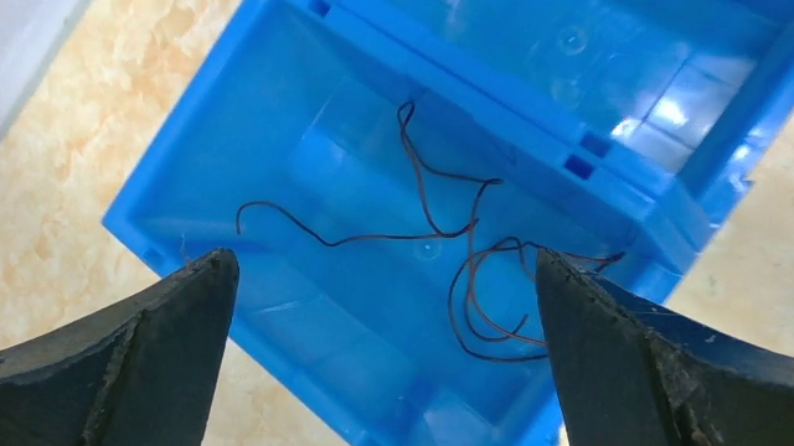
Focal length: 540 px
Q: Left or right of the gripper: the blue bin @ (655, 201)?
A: Right.
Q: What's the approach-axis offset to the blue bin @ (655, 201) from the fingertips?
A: About 46 millimeters.
